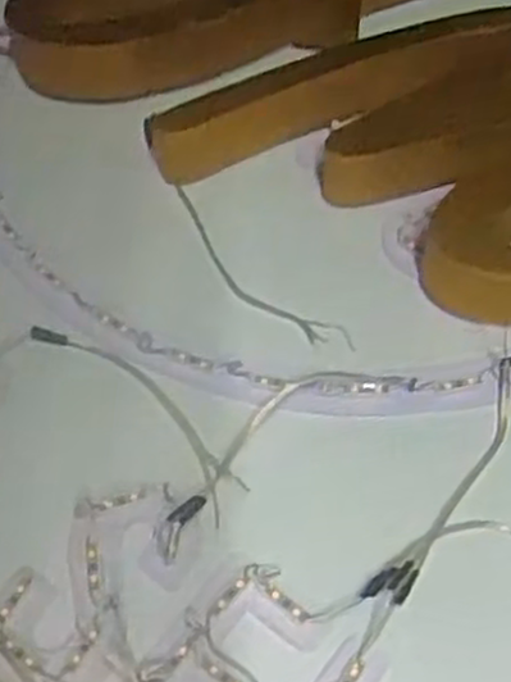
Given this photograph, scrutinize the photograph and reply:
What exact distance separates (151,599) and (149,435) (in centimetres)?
8.4

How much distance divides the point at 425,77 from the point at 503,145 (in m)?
0.073

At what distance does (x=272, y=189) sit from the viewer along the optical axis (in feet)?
2.001

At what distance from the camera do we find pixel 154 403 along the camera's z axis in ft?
1.670

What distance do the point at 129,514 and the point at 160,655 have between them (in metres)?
0.070

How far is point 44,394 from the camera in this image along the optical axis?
0.517 m

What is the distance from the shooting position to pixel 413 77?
60.3 centimetres

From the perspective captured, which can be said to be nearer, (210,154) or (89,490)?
(89,490)

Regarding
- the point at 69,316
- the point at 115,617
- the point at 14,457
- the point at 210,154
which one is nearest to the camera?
the point at 115,617

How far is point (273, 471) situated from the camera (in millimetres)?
489

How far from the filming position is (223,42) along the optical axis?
64.3cm

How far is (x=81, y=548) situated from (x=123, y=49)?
329 mm

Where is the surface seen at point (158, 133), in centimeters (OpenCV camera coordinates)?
(-5.9, -12.6, 60.2)

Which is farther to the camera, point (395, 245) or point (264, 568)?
point (395, 245)

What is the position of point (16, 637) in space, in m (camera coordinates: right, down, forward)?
(-0.108, 0.133, 0.442)

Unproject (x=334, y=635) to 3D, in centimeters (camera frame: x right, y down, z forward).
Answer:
(3.6, 13.2, 44.0)

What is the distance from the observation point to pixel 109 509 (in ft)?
1.560

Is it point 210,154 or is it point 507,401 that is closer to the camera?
point 507,401

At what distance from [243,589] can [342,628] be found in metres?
0.048

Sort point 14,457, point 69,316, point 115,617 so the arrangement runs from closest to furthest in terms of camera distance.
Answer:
point 115,617
point 14,457
point 69,316

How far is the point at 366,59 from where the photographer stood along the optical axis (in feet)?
1.983

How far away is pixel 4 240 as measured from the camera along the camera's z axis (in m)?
0.577

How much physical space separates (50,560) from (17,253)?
7.57 inches
